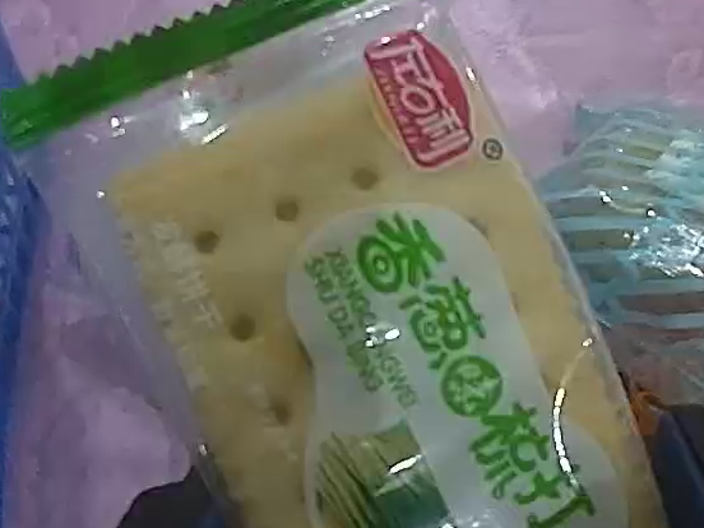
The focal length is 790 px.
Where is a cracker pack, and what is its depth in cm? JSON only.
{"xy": [288, 174], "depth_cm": 9.2}
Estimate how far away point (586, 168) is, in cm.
16.5
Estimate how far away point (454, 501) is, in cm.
9.1
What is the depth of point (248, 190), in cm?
9.1
